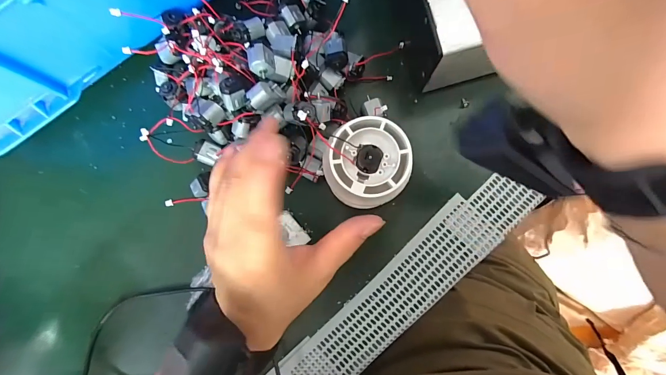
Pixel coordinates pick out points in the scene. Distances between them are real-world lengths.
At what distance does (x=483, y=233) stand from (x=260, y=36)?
257 millimetres

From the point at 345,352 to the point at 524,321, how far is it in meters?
0.189

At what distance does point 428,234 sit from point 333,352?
0.435 ft

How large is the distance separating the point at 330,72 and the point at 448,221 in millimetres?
169

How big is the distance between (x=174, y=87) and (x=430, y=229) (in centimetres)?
26.0

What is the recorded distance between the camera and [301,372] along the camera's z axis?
28.4cm

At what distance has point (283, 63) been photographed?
0.866 feet

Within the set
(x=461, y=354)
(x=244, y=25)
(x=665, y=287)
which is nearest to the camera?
(x=665, y=287)

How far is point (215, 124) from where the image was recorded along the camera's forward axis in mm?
269

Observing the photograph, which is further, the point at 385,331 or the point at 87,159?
the point at 87,159

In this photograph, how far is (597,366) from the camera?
77.9 centimetres

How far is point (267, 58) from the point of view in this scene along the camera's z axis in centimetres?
24.3

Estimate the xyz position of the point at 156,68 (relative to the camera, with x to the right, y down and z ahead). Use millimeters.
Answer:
(-156, -106, 289)

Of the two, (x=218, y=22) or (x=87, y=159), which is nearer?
(x=218, y=22)

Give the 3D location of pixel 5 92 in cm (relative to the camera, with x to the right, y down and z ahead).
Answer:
(-25.4, -7.4, 25.2)

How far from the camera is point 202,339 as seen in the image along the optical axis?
0.525ft

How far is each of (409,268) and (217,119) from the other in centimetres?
20.8

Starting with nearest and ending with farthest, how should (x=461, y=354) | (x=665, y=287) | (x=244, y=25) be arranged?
(x=665, y=287) < (x=244, y=25) < (x=461, y=354)

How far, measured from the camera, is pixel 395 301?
0.940 ft

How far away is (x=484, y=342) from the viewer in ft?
1.017

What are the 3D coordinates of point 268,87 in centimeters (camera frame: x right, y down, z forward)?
(-4.9, -7.6, 24.7)

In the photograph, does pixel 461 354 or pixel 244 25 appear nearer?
pixel 244 25

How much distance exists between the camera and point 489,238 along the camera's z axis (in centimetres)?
28.3
